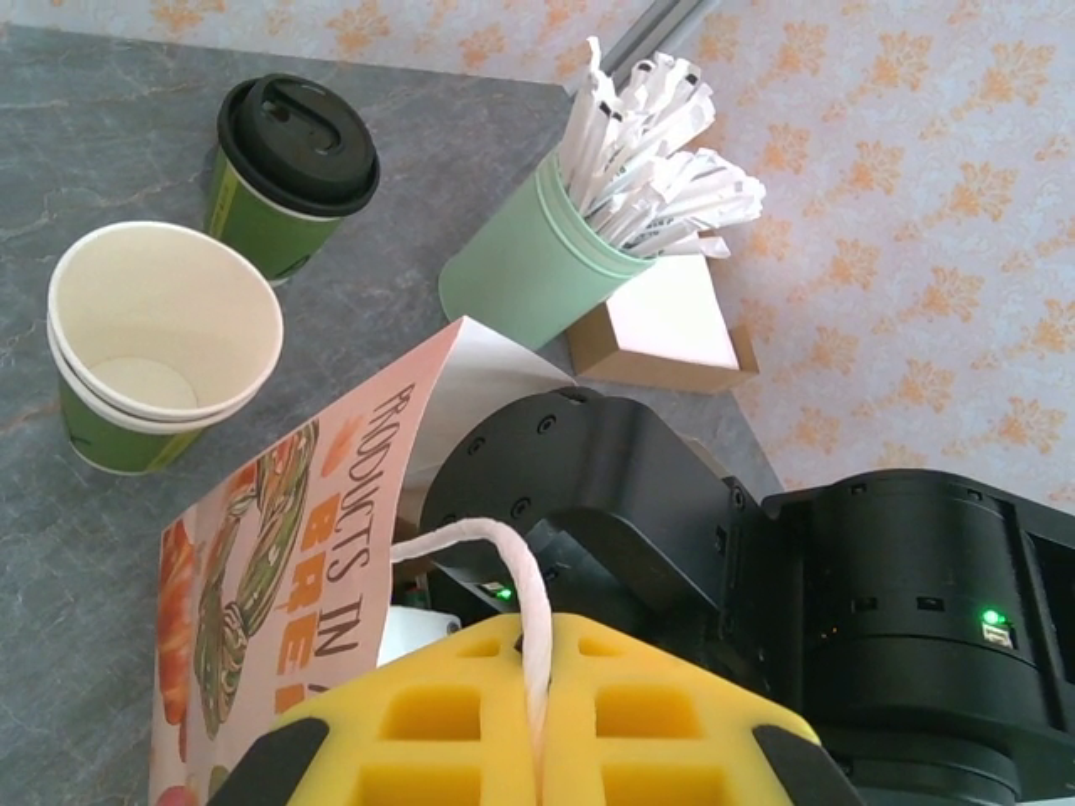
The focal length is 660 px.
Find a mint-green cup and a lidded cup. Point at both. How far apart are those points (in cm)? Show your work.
Mint-green cup: pixel (538, 259), depth ≈ 45.3 cm
Lidded cup: pixel (294, 168), depth ≈ 34.5 cm
Difference in the image plane ≈ 13.1 cm
Depth difference = 45.3 - 34.5 = 10.8 cm
Distance = √(difference in the image plane² + depth difference²) = √(13.1² + 10.8²) = 17.0 cm
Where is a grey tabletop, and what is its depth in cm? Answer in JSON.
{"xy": [101, 118], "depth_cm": 42.2}
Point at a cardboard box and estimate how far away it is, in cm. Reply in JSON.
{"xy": [664, 328], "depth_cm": 62.8}
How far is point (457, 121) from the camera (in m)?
0.639
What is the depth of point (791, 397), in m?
0.764
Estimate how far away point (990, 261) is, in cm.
60.2
